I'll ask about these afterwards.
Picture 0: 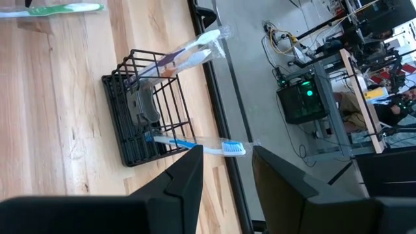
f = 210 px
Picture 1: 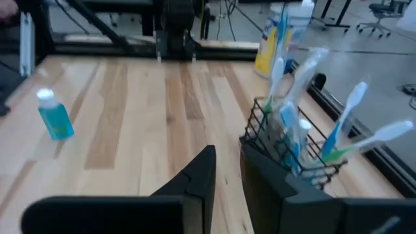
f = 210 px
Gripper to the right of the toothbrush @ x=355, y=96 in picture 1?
no
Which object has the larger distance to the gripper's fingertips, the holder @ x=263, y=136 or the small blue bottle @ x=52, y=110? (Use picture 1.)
the small blue bottle
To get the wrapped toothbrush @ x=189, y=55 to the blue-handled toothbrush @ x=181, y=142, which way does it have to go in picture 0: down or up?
down
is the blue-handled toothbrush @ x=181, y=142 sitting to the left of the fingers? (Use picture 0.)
yes
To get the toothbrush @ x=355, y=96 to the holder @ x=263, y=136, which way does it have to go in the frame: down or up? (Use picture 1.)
down
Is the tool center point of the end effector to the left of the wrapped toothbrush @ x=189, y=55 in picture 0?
no
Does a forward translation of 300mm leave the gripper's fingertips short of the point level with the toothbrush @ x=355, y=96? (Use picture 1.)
no
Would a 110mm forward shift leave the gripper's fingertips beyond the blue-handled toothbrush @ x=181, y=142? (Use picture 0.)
no
